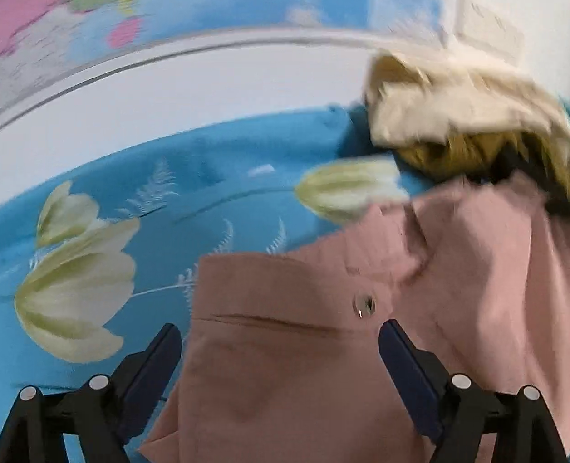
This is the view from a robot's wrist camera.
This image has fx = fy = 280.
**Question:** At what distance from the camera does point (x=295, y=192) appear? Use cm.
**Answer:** Roughly 28.0 cm from the viewpoint.

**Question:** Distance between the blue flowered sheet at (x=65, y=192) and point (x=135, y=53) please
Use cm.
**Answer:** 17.7 cm

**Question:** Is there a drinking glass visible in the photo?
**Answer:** No, there is not.

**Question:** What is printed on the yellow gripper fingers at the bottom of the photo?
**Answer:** The gripper fingers are black rather than yellow, and no print is visible on them.

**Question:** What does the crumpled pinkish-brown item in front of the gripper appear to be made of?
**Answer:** Woven fabric

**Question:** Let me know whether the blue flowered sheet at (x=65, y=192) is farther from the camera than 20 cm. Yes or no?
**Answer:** Yes.

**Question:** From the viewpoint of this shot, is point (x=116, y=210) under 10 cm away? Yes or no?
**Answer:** No.

